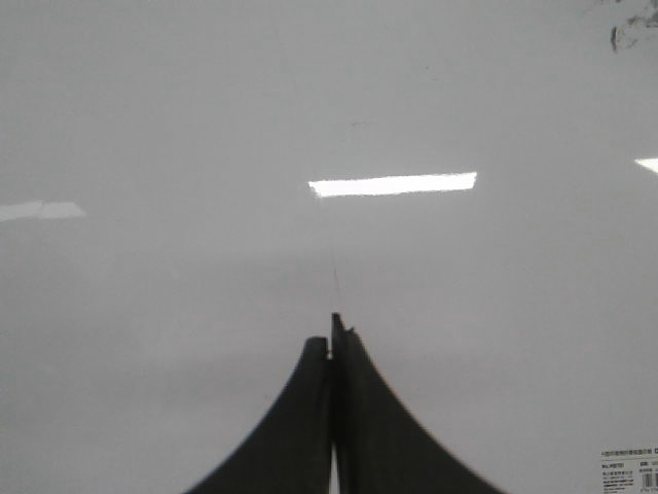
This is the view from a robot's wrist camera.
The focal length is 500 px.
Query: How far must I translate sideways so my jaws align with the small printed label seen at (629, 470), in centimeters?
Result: right 18.4
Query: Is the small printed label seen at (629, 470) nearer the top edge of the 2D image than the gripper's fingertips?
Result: no
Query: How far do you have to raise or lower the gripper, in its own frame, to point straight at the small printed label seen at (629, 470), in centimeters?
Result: down 17.6
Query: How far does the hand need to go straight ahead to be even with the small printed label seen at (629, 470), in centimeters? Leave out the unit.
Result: 14.7
